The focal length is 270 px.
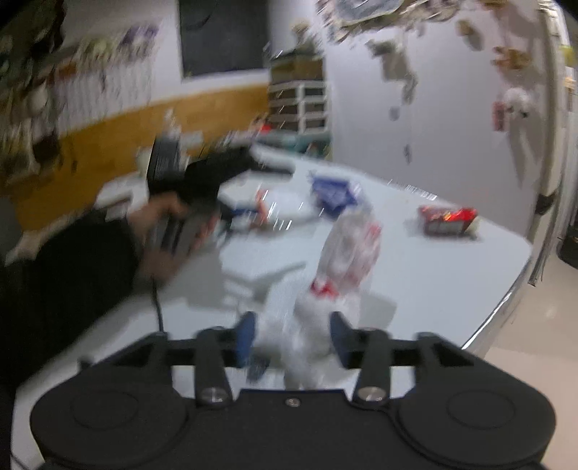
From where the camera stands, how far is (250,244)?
0.364 metres

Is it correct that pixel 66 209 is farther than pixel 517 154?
Yes

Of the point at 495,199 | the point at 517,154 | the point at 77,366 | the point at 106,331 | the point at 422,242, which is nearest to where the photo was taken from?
the point at 77,366

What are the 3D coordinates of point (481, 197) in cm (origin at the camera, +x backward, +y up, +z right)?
(-79.2, 19.4, 67.5)

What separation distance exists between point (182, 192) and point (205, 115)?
153.7cm

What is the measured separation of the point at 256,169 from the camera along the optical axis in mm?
293

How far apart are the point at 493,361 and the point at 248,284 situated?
1153 mm

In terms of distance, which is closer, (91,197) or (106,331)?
(106,331)

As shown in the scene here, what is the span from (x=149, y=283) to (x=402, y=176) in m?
1.106

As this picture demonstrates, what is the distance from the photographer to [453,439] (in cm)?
3.6

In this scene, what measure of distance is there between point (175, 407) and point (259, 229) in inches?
14.24

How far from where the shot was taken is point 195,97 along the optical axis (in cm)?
144.5

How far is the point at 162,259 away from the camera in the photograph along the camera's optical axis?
0.276 meters

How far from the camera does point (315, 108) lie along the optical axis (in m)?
1.315

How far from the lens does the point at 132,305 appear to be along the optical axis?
0.866ft

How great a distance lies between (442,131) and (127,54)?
1760mm

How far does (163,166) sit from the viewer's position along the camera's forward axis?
0.279 metres

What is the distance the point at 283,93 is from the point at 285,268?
133.7 cm

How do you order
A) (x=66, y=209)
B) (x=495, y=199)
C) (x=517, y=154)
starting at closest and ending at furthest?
(x=517, y=154)
(x=495, y=199)
(x=66, y=209)

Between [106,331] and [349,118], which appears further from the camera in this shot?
[349,118]

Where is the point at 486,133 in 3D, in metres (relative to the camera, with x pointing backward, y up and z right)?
(-0.680, 0.401, 0.651)

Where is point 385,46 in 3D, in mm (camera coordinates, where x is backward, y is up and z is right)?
(-820, 835, 371)

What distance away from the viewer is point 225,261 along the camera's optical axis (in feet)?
1.091
